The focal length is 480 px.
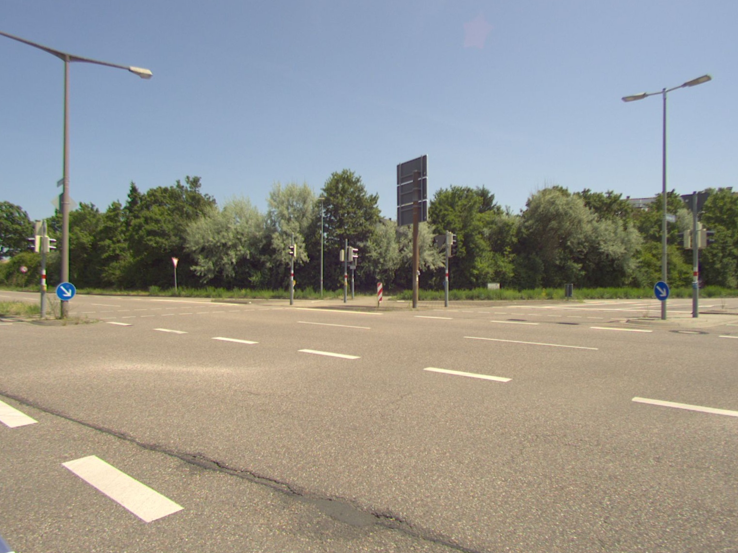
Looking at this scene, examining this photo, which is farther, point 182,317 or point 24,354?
point 182,317

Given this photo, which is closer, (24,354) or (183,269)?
(24,354)

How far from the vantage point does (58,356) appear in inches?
339

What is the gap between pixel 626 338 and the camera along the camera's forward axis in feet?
36.3

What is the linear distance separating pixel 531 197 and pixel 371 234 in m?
18.7

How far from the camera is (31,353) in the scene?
8990 mm

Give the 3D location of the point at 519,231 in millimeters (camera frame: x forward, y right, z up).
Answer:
(44215, 13542, 3980)

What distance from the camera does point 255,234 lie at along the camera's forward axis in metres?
38.9

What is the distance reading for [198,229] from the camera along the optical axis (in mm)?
39975

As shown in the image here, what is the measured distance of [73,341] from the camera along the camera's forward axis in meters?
10.4

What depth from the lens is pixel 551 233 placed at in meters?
43.7

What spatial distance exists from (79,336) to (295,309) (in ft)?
31.5

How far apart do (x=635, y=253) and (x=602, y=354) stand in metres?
40.9

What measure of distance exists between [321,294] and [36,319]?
67.5ft

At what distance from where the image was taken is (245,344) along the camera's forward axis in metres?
10.1

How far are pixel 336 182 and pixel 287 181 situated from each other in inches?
157

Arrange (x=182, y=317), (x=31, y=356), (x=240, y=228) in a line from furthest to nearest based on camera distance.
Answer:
(x=240, y=228), (x=182, y=317), (x=31, y=356)

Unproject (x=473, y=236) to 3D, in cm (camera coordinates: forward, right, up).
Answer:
(4005, 847, 316)

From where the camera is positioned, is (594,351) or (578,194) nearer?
(594,351)

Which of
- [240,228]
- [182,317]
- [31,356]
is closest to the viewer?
[31,356]

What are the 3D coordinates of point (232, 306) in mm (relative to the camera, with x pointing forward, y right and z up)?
(22166, -6329, -1373)

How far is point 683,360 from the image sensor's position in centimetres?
835

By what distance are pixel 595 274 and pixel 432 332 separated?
37.8m
